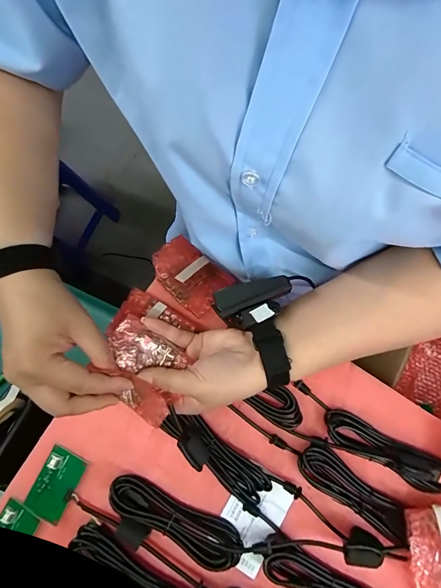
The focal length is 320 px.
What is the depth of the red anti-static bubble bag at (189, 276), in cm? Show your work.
Edge pixels: (178, 236), (212, 327)
Actual size ≈ 12.3 cm
Size in the image = √((212 − 178)² + (327 − 236)²) = 97 px
Distance = focal length × actual size / size in the image = 320 × 12.3 / 97 = 40.6 cm
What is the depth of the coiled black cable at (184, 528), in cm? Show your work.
Edge pixels: (111, 483), (239, 559)
Actual size ≈ 15.4 cm
Size in the image = √((239 − 111)² + (559 − 483)²) = 149 px
Distance = focal length × actual size / size in the image = 320 × 15.4 / 149 = 33.1 cm
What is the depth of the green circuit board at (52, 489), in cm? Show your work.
Edge pixels: (72, 453), (38, 517)
Actual size ≈ 8.0 cm
Size in the image = √((72 − 38)² + (517 − 453)²) = 72 px
Distance = focal length × actual size / size in the image = 320 × 8.0 / 72 = 35.6 cm
